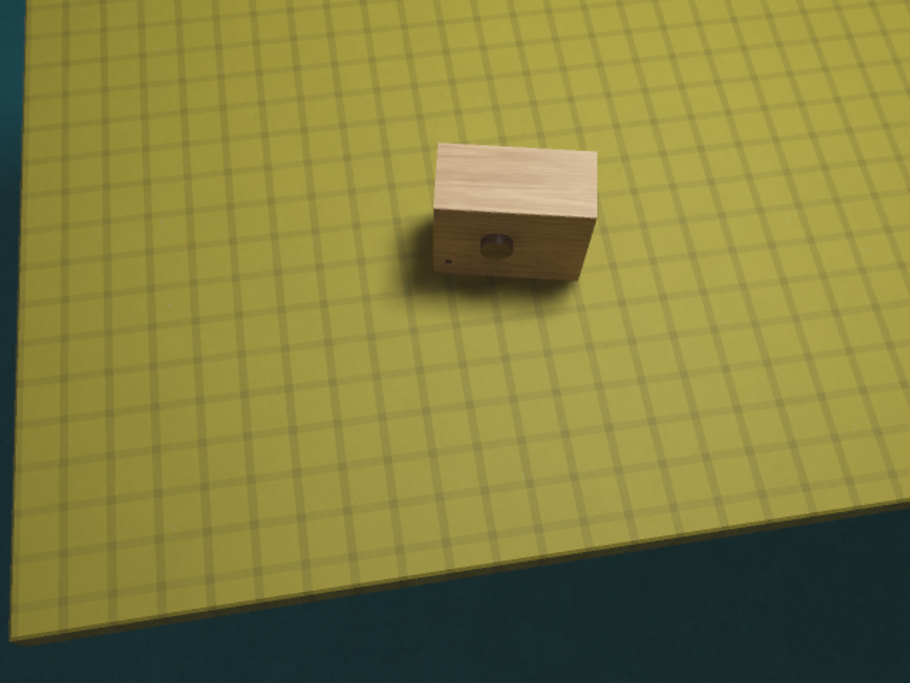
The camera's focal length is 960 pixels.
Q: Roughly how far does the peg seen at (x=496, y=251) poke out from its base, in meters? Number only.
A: 0.007
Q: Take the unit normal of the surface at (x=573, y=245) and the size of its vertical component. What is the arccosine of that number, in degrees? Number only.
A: 90
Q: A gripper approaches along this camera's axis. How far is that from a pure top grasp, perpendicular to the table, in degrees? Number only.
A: 24
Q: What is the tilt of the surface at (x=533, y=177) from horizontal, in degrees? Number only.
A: 0
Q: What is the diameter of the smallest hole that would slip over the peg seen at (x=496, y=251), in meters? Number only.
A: 0.022
